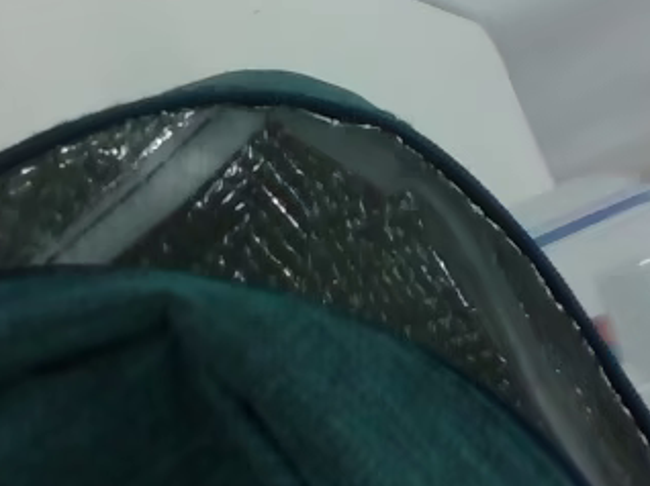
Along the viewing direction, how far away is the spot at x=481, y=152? 79 cm
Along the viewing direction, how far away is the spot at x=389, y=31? 74 cm
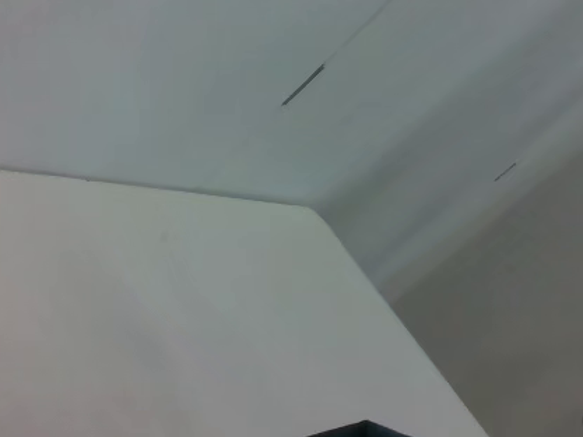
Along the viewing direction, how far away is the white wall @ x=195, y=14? 46 cm
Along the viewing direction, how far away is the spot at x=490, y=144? 109 cm
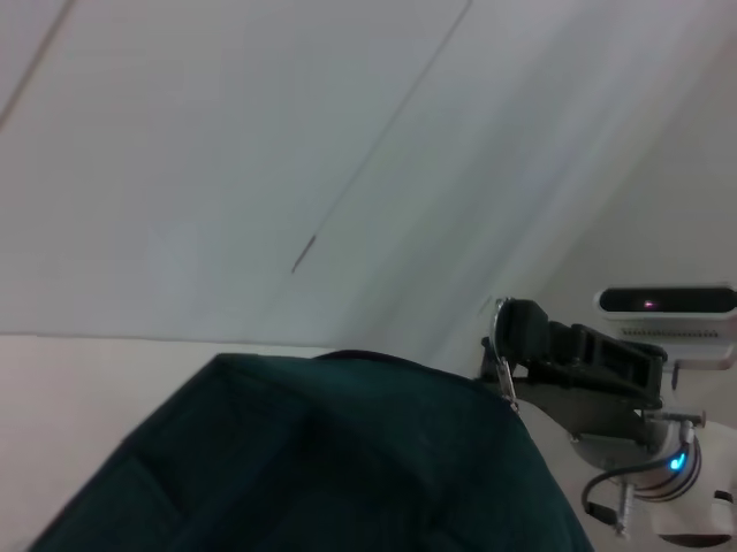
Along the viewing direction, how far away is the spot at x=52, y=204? 46 cm
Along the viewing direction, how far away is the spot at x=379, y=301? 98 cm
